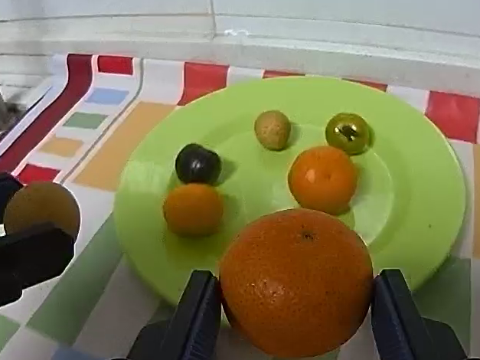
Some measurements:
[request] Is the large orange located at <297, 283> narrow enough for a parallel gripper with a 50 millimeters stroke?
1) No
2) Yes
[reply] 2
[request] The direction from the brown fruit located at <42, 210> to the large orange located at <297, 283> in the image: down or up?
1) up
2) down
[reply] 2
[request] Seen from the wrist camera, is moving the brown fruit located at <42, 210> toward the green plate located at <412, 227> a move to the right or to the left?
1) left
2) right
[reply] 2
